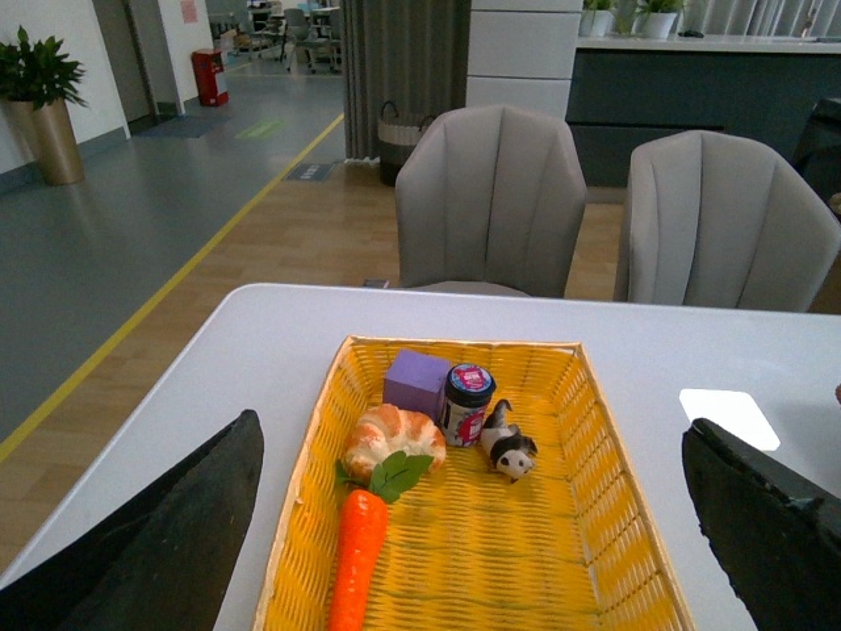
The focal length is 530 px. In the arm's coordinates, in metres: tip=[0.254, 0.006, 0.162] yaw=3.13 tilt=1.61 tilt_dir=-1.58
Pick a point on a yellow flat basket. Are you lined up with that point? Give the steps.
Yellow flat basket: pixel (578, 500)
Where the gripper would land, going straight down: below the image
Gap right in the image ≈ 0.150 m
Gap up in the image ≈ 0.274 m
Image right, in the arm's axes = (cos(yaw), sin(yaw)) = (cos(3.13), sin(3.13)) = (-1.000, 0.012)
Image up, in the arm's axes = (-sin(yaw), cos(yaw)) = (-0.012, -1.000)
Move = gap right × image right + gap up × image up = 0.150 × (-1.000, 0.012) + 0.274 × (-0.012, -1.000) = (-0.153, -0.272) m
Target = tip + move = (0.254, 0.006) + (-0.153, -0.272) = (0.101, -0.266) m
Distance to move = √((-0.153)² + (-0.272)²) = 0.312 m
Lined up (within 0.02 m)? 0.312 ≥ 0.02, so no
